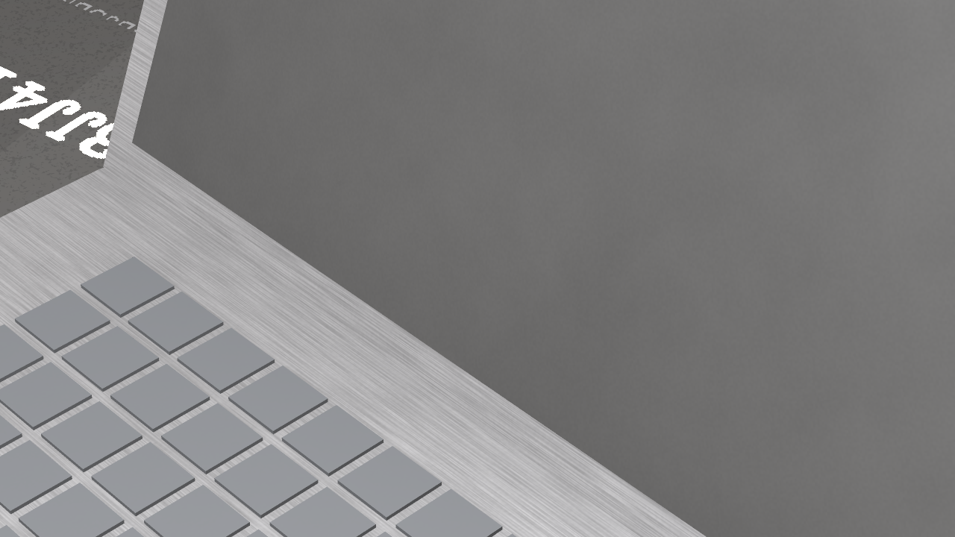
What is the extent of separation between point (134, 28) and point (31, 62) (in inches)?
1.29

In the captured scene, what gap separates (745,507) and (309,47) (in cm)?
15.7

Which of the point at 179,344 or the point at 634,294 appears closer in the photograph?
the point at 634,294

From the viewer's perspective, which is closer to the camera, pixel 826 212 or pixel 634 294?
pixel 826 212

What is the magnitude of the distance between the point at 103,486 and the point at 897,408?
17.3 centimetres

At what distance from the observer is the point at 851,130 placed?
44.2cm

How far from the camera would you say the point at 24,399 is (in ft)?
1.707

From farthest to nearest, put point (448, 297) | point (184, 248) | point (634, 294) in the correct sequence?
point (184, 248) > point (448, 297) > point (634, 294)

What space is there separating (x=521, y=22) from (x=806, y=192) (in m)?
0.081

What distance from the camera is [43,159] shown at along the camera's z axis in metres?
0.618

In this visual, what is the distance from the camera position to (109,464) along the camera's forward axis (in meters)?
0.504

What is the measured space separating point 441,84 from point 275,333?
0.074m

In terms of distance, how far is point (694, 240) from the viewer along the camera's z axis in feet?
1.540

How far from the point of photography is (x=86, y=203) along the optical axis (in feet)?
1.906

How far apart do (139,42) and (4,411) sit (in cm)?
11.2

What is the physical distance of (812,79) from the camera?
447 mm

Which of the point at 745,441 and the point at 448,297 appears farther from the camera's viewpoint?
the point at 448,297

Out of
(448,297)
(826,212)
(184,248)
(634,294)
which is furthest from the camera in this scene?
(184,248)

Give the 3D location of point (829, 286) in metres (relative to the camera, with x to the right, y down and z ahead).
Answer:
(0.069, 0.003, 0.448)

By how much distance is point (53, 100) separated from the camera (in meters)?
0.640

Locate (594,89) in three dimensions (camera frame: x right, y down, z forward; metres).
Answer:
(0.025, -0.038, 0.484)

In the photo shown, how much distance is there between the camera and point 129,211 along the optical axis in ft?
1.898

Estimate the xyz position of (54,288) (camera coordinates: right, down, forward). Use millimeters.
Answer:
(-102, 5, 554)
